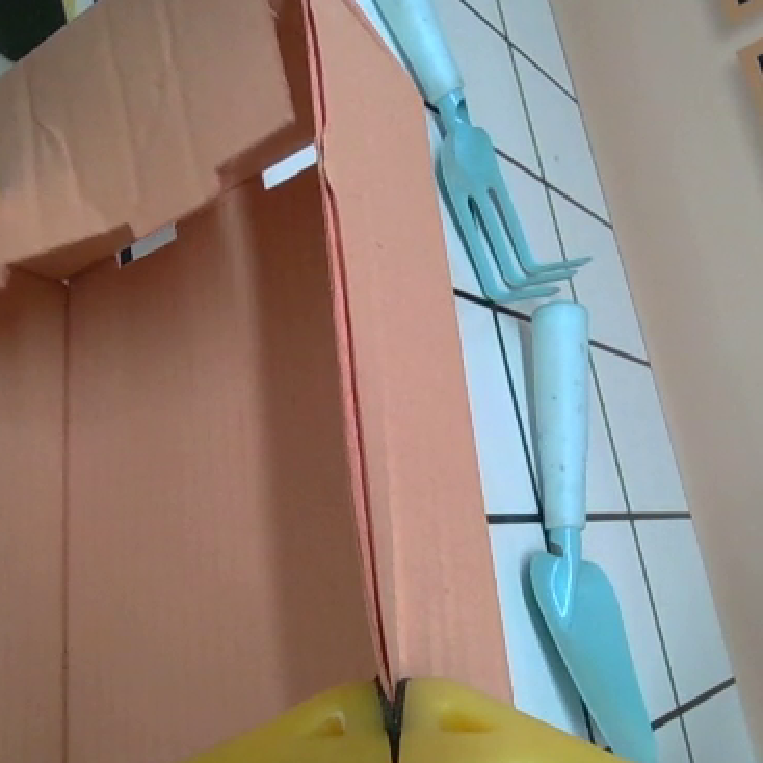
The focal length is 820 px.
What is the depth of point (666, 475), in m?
0.49
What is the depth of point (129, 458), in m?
0.16
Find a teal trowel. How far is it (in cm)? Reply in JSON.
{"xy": [576, 597], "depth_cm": 34.3}
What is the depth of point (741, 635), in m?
0.50
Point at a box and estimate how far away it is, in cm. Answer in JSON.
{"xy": [63, 522], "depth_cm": 16.8}
